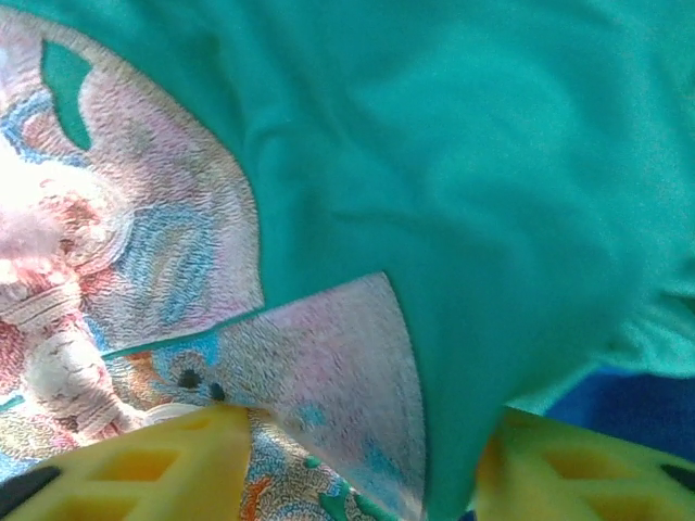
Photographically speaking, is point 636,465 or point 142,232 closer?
point 636,465

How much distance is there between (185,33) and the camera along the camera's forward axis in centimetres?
8.9

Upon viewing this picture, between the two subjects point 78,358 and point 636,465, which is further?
point 78,358

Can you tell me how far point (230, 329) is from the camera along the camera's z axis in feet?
0.284

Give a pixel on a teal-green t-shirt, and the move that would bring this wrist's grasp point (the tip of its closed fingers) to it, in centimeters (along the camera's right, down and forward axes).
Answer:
[457,163], offset (2.1, -5.5, -0.6)

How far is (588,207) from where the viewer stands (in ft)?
0.287

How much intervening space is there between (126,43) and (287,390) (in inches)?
3.22

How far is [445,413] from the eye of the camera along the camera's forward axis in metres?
0.085

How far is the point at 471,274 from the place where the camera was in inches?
3.42

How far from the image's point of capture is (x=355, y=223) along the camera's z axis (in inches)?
3.46

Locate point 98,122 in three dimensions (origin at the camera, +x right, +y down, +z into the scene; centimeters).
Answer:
(-5.5, -3.1, 9.3)

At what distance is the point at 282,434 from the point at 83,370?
0.148ft

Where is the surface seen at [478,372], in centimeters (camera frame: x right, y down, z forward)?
(2.6, 2.2, 8.6)

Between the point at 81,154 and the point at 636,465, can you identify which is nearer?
the point at 636,465

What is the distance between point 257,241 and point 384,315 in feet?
0.099

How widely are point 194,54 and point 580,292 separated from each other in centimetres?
9.6

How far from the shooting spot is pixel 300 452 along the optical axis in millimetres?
92

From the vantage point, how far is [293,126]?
89mm
